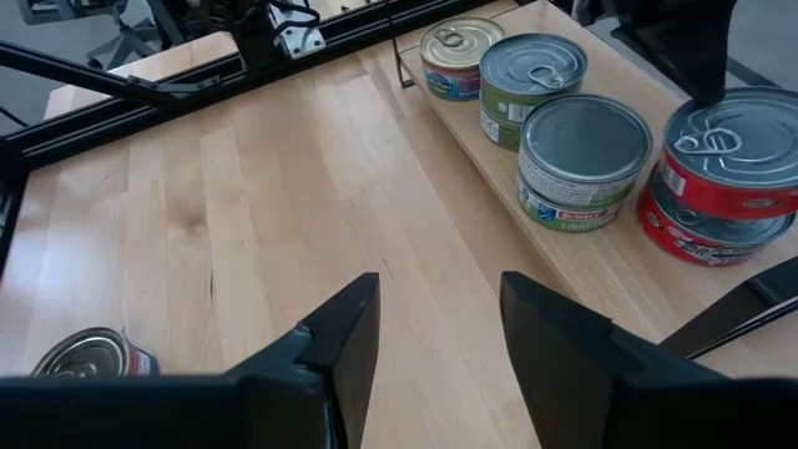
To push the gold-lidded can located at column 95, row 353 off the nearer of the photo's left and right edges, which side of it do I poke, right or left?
right
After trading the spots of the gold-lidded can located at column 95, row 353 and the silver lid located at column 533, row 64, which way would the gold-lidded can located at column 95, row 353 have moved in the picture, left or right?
right
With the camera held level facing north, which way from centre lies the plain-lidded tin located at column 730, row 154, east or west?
east
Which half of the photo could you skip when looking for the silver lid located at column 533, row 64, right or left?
left
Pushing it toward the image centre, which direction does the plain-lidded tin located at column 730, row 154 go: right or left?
left
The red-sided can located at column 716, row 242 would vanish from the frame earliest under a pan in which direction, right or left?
left
